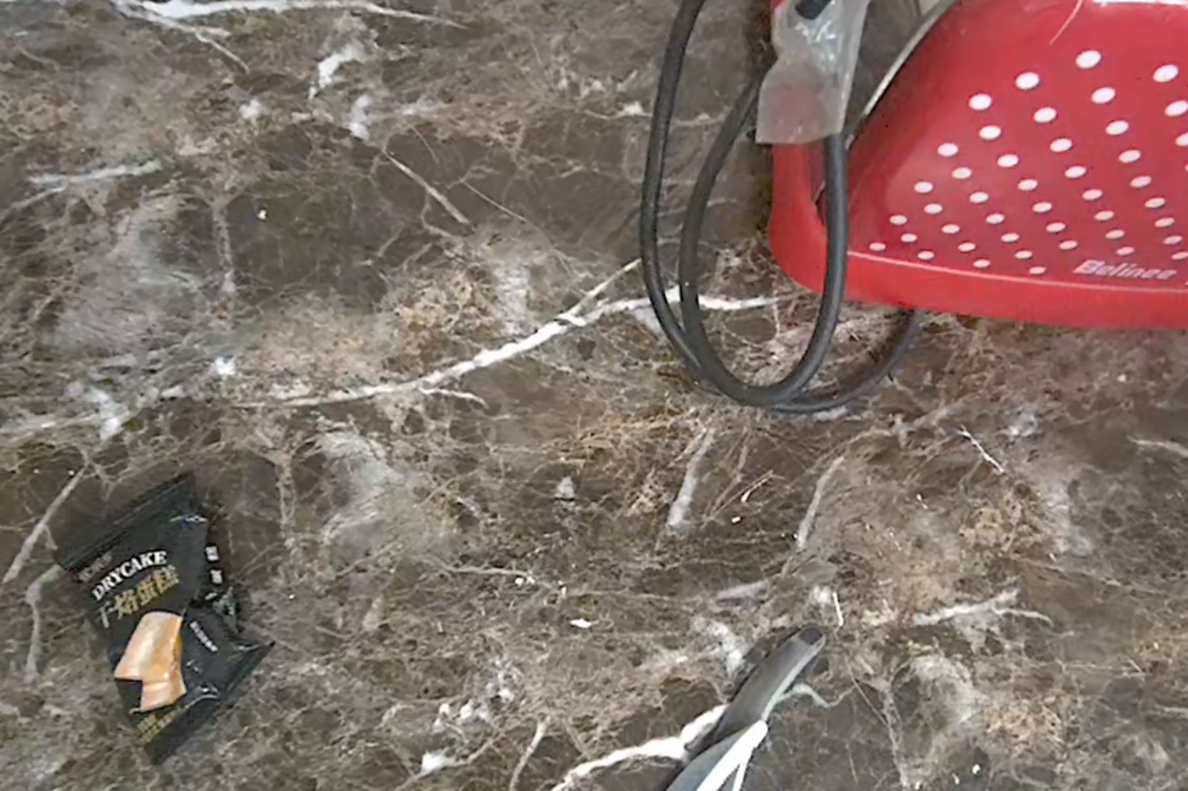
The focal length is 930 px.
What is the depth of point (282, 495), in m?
0.354
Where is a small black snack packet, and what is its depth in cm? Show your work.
Location: (150, 573)
Edge pixels: (122, 513), (213, 715)
Span in the image = sqrt((213 - 122)^2 + (715 - 513)^2) = 222 px
Actual span: about 7.5 cm
Depth = focal length * actual span / span in the image = 930 * 7.5 / 222 = 31.4 cm
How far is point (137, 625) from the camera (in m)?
0.318
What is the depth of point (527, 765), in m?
0.346
